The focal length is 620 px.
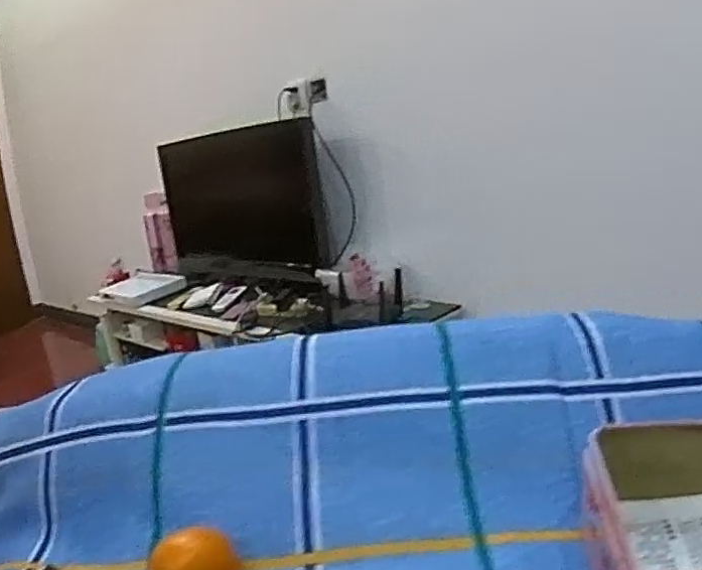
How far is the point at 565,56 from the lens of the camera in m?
1.30

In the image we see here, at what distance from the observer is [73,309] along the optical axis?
3.68 metres

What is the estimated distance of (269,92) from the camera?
1971 millimetres

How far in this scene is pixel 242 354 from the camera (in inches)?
13.99

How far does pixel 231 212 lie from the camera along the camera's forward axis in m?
2.01

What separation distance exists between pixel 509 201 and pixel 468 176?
0.13 metres

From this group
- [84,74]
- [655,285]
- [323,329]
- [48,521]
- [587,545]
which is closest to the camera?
[587,545]

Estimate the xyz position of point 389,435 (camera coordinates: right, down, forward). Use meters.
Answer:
(0.019, 0.075, 0.300)

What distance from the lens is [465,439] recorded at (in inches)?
11.59

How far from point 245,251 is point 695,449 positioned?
1845 mm

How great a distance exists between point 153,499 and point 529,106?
4.365ft

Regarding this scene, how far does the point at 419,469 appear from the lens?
28.7cm

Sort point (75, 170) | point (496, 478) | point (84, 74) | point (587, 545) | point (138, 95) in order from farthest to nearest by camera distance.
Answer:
point (75, 170)
point (84, 74)
point (138, 95)
point (496, 478)
point (587, 545)

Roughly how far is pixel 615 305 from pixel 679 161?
0.38 m

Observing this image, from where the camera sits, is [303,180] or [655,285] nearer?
[655,285]

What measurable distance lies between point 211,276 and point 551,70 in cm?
134.8

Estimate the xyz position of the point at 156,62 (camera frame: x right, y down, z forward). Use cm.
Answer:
(-81.3, -95.4, 237.3)

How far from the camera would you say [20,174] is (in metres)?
3.80

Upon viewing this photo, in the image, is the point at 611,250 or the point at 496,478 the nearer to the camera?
the point at 496,478

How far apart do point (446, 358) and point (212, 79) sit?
2080 millimetres

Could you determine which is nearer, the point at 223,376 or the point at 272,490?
the point at 272,490

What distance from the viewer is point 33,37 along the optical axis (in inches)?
126.99

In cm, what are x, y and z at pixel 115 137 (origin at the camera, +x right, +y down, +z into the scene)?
(-111.8, -74.6, 274.4)
